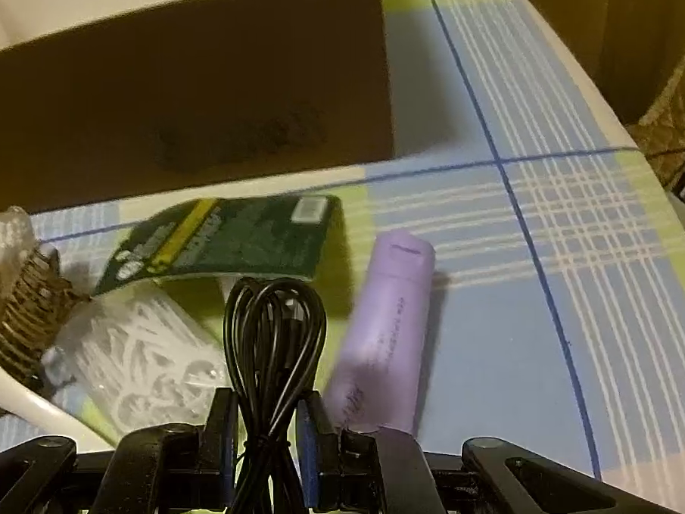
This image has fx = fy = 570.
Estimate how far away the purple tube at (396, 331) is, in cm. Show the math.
Physical size ≈ 3.2 cm
Edge pixels: (349, 326), (425, 335)
Size in the image = √((425 − 349)² + (335 − 326)²) = 77 px
Depth = focal length × physical size ÷ size in the image = 570 × 3.2 ÷ 77 = 23.7 cm
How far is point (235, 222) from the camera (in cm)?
28.7
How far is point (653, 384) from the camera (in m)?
0.202
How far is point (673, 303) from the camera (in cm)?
22.0
